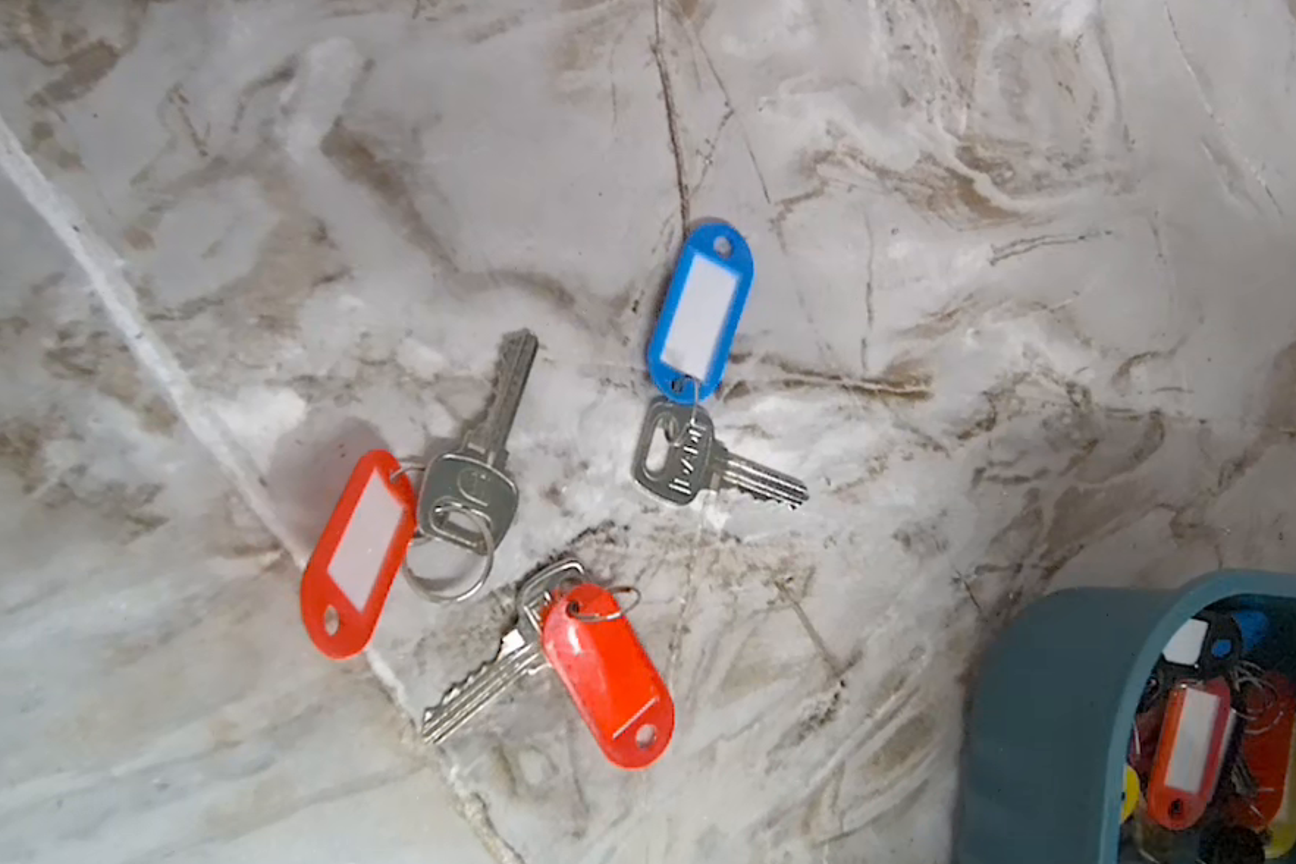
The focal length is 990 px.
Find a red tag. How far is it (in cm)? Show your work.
Location: (370, 528)
Endpoints: (319, 650), (396, 461)
Span in the image = √((396 − 319)² + (650 − 461)²) = 204 px
Physical span ≈ 4.4 cm
Depth = focal length × physical span ÷ span in the image = 990 × 4.4 ÷ 204 = 21.4 cm
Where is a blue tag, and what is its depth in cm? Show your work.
Location: (712, 277)
Endpoints: (673, 400), (729, 224)
Span in the image = √((729 − 673)² + (400 − 224)²) = 185 px
Physical span ≈ 4.8 cm
Depth = focal length × physical span ÷ span in the image = 990 × 4.8 ÷ 185 = 25.7 cm
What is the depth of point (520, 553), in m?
0.24
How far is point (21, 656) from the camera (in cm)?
20.0
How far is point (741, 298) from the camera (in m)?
0.27
